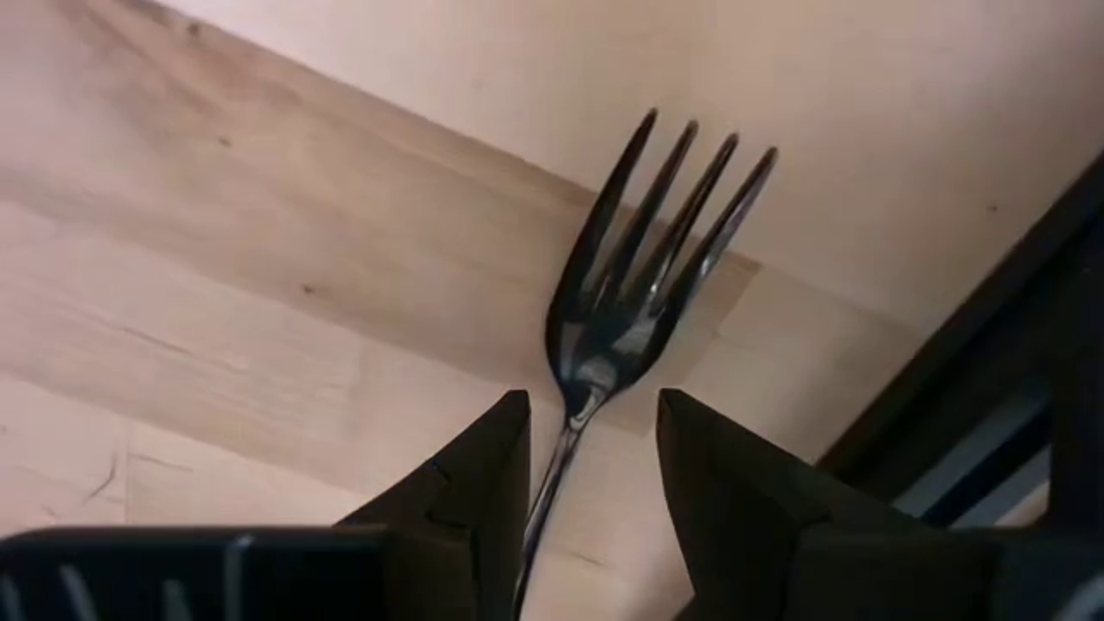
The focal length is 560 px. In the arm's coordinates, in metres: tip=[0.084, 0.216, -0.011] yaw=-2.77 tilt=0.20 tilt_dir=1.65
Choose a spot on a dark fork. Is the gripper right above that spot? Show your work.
Dark fork: at (614, 313)
Spot straight below the gripper: (601, 409)
Gap right in the picture ~ 0.002 m
Gap up in the picture ~ 0.021 m
Picture right, in the arm's axes = (cos(yaw), sin(yaw)) = (cos(-2.77), sin(-2.77)) = (-0.932, -0.363)
Picture up, in the arm's axes = (-sin(yaw), cos(yaw)) = (0.363, -0.932)
Move = gap right * picture right + gap up * picture up = 0.002 * (-0.932, -0.363) + 0.021 * (0.363, -0.932) = (0.006, -0.020) m
Target = tip + move = (0.084, 0.216) + (0.006, -0.020) = (0.090, 0.196) m
Distance to move = sqrt(0.006**2 + (-0.020)**2) = 0.021 m
Lined up (within 0.02 m)? 0.021 >= 0.02, so no
